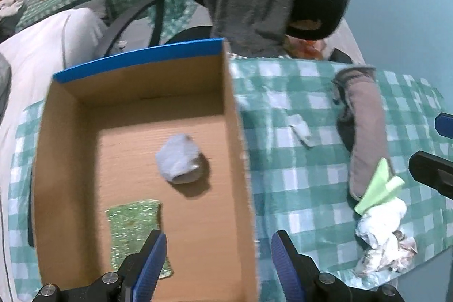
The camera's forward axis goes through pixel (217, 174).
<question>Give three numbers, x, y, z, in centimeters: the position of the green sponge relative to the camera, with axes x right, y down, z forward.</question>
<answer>(-10.4, 6.5, 27.2)</answer>
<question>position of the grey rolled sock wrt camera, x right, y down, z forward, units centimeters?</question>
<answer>(-4.2, -1.4, 25.1)</answer>
